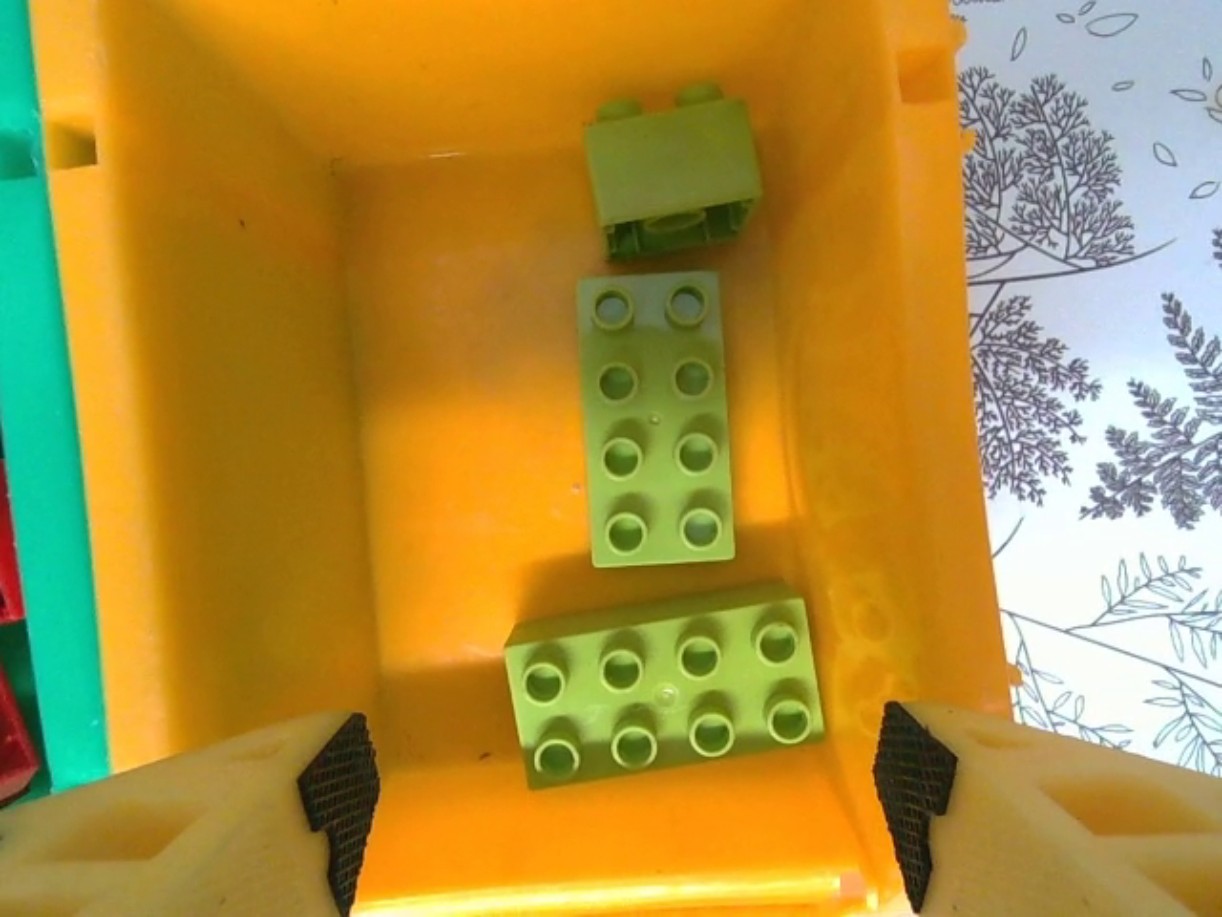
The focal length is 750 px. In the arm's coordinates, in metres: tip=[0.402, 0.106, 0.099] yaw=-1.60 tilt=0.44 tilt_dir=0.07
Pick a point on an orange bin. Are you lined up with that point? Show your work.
Orange bin: at (329, 237)
Where the gripper would land: (635, 631)
Error right in the picture ≈ -0.067 m
Error up in the picture ≈ 0.085 m
Picture right, in the arm's axes = (cos(yaw), sin(yaw)) = (cos(-1.60), sin(-1.60)) = (-0.029, -1.000)
Picture up, in the arm's axes = (-sin(yaw), cos(yaw)) = (1.000, -0.029)
Move = error right × picture right + error up × picture up = -0.067 × (-0.029, -1.000) + 0.085 × (1.000, -0.029) = (0.087, 0.065) m
Target = tip + move = (0.402, 0.106) + (0.087, 0.065) = (0.489, 0.171) m
Length of the move = √(0.087² + 0.065²) = 0.109 m
Lined up (within 0.02 m)? 0.109 ≥ 0.02, so no
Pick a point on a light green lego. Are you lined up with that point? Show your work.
Light green lego: at (690, 679)
Where the gripper would land: (635, 631)
Error right in the picture ≈ 0.011 m
Error up in the picture ≈ -0.010 m
Picture right, in the arm's axes = (cos(yaw), sin(yaw)) = (cos(-1.60), sin(-1.60)) = (-0.029, -1.000)
Picture up, in the arm's axes = (-sin(yaw), cos(yaw)) = (1.000, -0.029)
Move = error right × picture right + error up × picture up = 0.011 × (-0.029, -1.000) + (-0.010) × (1.000, -0.029) = (-0.010, -0.011) m
Target = tip + move = (0.402, 0.106) + (-0.010, -0.011) = (0.392, 0.095) m
Length of the move = √((-0.010)² + (-0.011)²) = 0.015 m
Lined up (within 0.02 m)? 0.015 < 0.02, so yes
